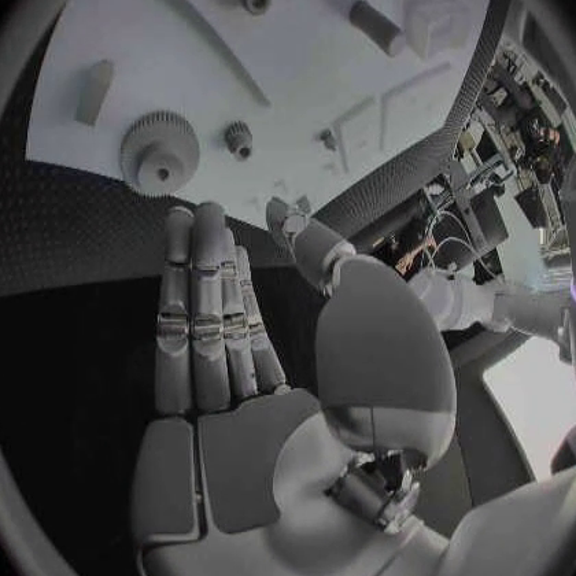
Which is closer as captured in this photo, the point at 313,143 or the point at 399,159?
the point at 313,143

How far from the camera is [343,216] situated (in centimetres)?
46.2

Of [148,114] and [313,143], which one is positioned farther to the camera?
[313,143]

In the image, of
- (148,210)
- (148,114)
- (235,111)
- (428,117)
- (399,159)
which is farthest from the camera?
(399,159)

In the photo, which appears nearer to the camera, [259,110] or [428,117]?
[259,110]

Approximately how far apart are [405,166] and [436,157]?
138 millimetres

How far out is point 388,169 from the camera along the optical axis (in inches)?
12.67

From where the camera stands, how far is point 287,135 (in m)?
0.16

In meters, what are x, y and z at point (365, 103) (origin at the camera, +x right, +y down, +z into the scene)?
(0.082, -0.157, 0.148)

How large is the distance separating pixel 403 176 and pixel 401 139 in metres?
0.20

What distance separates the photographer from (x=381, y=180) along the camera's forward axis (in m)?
0.36

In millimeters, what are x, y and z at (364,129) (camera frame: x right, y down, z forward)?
(92, -154, 181)

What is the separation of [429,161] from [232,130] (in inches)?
20.11

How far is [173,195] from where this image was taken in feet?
0.50

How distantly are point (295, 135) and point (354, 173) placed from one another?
16.1 cm

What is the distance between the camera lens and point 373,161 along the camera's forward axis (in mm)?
261

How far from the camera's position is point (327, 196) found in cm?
31.4

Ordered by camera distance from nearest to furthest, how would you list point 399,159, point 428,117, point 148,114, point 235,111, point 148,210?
1. point 148,114
2. point 235,111
3. point 148,210
4. point 428,117
5. point 399,159

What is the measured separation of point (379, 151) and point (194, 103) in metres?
0.27

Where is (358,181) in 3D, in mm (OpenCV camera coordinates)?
(137, -165, 320)

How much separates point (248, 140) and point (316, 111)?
0.07m

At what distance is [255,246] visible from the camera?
36.4 cm

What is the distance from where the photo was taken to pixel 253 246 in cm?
35.7
